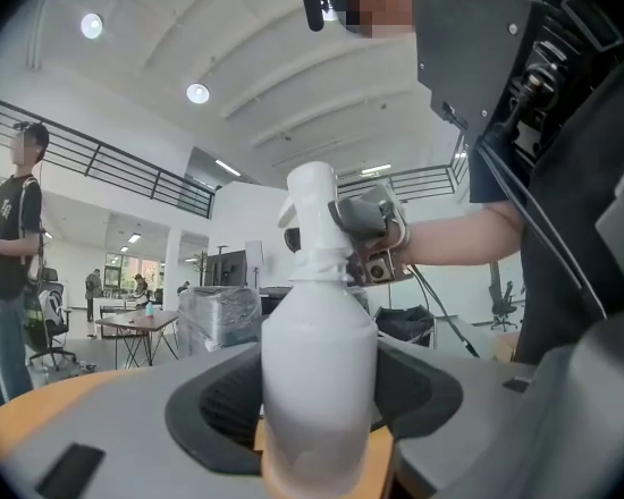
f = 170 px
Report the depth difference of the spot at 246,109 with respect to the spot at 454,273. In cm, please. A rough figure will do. 77
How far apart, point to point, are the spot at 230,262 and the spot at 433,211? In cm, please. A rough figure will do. 535
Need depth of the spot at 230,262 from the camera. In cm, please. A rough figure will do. 360
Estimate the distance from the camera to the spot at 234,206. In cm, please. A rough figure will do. 467
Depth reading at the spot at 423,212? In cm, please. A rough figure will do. 419
